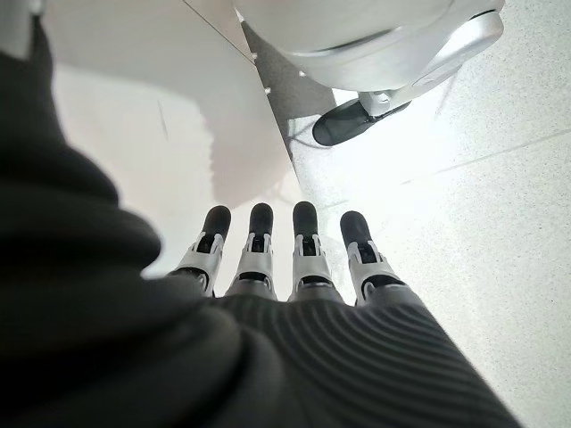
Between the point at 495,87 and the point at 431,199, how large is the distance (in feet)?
0.752

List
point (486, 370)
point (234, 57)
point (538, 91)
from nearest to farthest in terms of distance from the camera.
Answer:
point (234, 57), point (538, 91), point (486, 370)

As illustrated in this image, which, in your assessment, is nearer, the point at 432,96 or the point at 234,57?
the point at 234,57

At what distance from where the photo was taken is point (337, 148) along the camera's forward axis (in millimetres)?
584

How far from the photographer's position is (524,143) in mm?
495

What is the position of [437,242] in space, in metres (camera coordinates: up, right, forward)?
(-0.058, 0.375, 0.572)

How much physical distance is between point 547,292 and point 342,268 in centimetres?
40.9

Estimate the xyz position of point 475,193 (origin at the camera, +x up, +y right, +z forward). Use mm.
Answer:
(45, 429, 534)

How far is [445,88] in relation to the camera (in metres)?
0.510

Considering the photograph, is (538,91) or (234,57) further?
(538,91)

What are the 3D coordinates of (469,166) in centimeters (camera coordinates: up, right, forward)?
(9.9, 41.0, 52.7)

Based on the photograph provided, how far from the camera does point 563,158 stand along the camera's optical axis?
1.578ft

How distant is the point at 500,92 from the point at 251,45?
19.08 inches

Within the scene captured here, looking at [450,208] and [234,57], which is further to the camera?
[450,208]

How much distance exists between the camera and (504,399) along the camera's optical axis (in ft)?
1.969

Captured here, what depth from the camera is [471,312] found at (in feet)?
1.911

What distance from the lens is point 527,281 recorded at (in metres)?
0.540

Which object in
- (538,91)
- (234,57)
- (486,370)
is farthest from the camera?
(486,370)

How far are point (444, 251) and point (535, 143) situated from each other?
25.9 centimetres

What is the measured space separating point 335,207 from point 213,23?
0.426 meters

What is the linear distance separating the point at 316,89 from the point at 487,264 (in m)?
0.515

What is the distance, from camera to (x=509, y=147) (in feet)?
1.648

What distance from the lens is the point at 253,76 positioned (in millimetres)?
468
